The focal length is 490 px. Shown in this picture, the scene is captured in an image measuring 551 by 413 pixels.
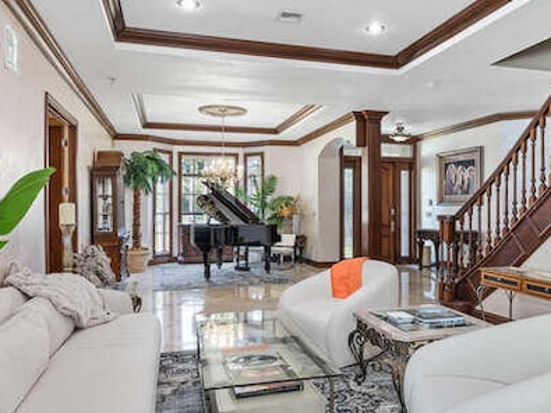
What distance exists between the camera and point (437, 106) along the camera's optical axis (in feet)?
22.5

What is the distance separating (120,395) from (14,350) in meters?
0.48

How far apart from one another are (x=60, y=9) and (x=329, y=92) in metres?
3.09

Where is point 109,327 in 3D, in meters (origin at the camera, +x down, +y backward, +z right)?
(0.78, -3.23, -1.06)

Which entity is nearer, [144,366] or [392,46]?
[144,366]

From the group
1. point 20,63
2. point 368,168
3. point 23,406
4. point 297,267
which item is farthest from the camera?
point 297,267

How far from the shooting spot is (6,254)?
330 centimetres

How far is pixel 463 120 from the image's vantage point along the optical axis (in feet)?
26.2

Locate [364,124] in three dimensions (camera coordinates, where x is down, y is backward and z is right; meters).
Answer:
(-1.15, -6.89, 1.27)

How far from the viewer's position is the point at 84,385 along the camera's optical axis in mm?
2233

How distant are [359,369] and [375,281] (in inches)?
26.2

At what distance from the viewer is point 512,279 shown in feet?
13.3

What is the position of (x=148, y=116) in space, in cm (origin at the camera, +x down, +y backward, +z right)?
(-156, -876, -219)

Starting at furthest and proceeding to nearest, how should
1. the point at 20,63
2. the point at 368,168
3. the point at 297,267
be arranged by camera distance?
1. the point at 297,267
2. the point at 368,168
3. the point at 20,63

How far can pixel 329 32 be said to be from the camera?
171 inches

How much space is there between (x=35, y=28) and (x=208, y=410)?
10.1 feet

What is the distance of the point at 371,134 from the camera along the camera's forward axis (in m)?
6.82

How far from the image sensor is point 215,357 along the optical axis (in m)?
2.77

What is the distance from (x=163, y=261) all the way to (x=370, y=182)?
5.24m

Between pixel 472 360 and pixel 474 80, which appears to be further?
pixel 474 80

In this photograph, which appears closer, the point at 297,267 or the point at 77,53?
the point at 77,53

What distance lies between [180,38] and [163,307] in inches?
123

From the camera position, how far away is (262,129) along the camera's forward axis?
32.0 feet
